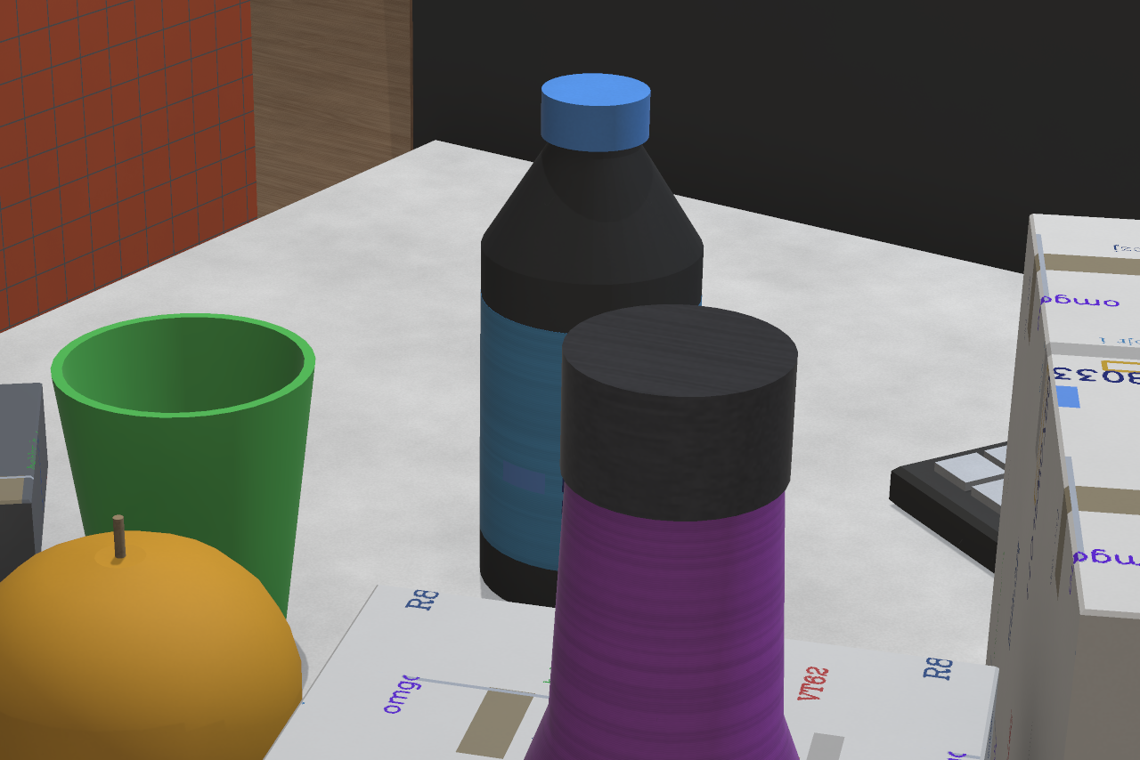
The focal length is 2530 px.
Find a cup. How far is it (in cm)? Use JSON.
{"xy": [191, 456], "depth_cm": 65.6}
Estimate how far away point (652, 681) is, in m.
0.325
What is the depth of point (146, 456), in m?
0.656
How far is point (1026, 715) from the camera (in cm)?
53.6
